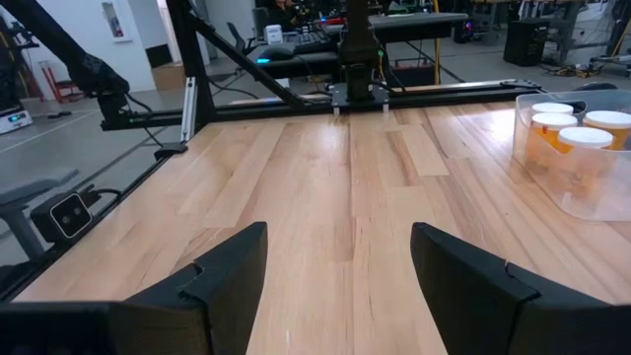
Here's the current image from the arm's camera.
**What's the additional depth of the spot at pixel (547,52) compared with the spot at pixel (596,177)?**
It's 141.6 inches farther away.

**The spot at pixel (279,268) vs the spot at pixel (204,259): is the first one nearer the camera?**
no

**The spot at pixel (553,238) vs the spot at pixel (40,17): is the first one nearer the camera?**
yes

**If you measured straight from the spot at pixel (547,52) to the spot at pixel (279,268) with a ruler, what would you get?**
It's about 194.1 inches.

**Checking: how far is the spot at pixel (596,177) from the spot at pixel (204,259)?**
roughly 15.3 inches

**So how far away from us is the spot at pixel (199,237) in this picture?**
The camera is 14.6 inches from the spot at pixel (199,237).

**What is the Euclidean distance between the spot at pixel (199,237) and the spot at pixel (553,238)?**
Best guess: 14.8 inches.

